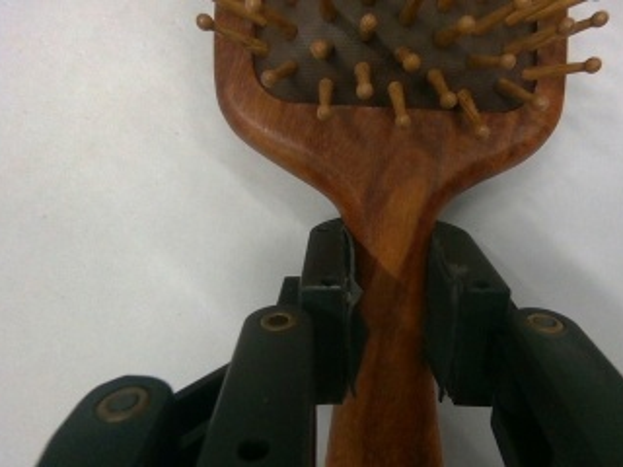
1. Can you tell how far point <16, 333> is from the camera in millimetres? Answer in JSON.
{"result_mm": 109}
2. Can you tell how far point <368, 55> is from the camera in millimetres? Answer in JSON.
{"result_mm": 79}
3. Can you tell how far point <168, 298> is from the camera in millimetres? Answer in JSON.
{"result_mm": 109}
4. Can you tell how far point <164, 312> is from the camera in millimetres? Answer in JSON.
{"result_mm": 109}
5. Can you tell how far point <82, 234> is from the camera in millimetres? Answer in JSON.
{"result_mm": 111}
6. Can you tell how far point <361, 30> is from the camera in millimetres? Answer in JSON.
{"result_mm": 77}
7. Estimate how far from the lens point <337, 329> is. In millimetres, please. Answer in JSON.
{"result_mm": 69}
